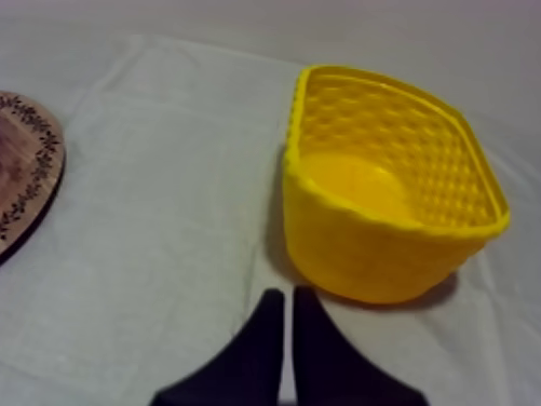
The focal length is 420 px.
the yellow basket at (363,254) or the spot at pixel (258,208) nearer to camera the yellow basket at (363,254)
So how far away from us is the spot at pixel (126,278) in this picture? (in centimeters) 30.8 cm
Tell me the distance between the yellow basket at (363,254) and the spot at pixel (475,19). (in centimeters) 49.8 cm
